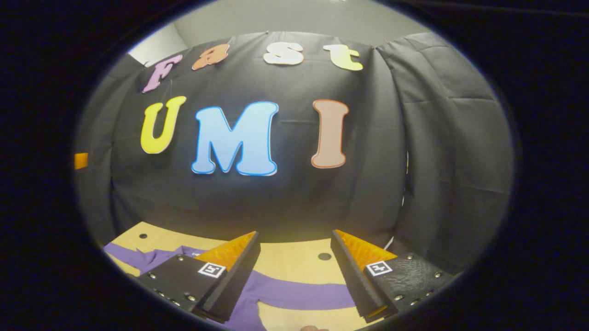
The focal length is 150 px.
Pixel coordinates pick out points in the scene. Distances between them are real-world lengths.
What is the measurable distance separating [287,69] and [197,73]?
0.49 meters

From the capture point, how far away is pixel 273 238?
61.0 centimetres

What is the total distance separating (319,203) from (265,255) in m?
0.34

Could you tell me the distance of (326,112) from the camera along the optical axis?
58.0 centimetres

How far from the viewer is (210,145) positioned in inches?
20.02

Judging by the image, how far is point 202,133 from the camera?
501mm

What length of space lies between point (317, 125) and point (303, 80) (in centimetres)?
25.8

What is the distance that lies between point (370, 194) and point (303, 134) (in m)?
0.43

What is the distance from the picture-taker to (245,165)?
528mm

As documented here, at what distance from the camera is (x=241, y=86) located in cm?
52.4

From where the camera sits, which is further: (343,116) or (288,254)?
(343,116)

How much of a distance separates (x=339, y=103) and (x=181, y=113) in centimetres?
74.3

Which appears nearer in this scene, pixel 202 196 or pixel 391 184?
pixel 202 196

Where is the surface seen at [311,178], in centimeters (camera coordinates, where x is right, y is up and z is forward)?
(6.7, -4.1, 60.0)

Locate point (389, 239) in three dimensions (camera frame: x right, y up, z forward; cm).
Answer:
(49.0, -41.2, 57.0)

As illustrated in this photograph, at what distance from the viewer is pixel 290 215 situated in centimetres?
60.4

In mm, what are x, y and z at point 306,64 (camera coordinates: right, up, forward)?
(53, 585, 550)

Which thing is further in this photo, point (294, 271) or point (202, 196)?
point (202, 196)

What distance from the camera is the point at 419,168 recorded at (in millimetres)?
478

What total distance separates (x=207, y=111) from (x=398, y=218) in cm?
102.8

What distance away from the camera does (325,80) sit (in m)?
0.57
